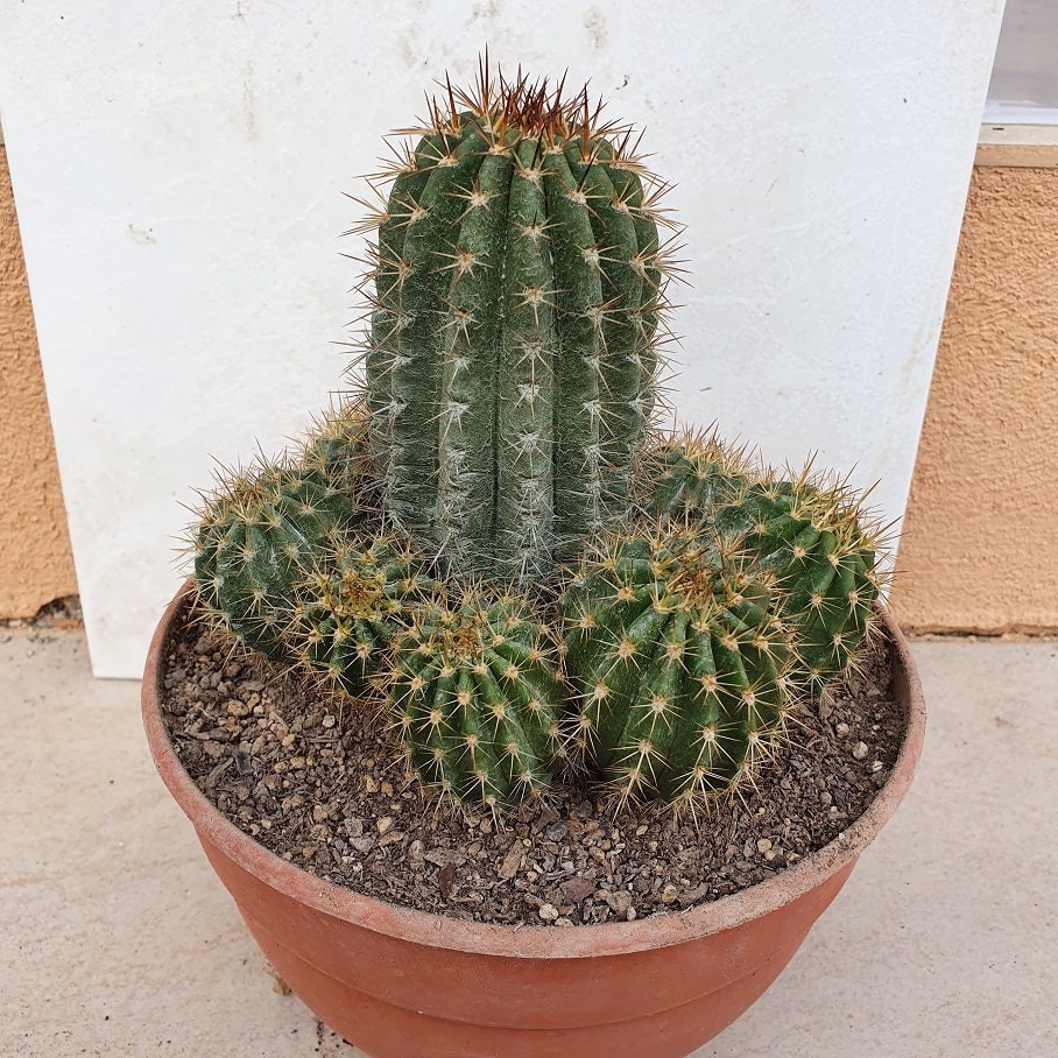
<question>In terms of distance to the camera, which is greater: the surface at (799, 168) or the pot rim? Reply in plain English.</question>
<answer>The surface at (799, 168) sits farther back.</answer>
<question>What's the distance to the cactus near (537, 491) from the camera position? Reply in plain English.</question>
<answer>It's about 0.647 m away.</answer>
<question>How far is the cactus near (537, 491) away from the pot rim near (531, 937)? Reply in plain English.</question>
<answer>The distance is about 0.167 m.</answer>
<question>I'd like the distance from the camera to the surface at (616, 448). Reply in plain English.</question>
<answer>About 0.658 m from the camera.</answer>
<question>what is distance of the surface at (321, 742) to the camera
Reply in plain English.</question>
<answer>Around 0.681 m.</answer>
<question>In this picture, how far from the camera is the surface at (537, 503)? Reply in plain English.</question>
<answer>The surface at (537, 503) sits about 0.651 m away.</answer>
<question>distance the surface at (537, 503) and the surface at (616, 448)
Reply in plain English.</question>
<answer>roughly 0.039 m</answer>
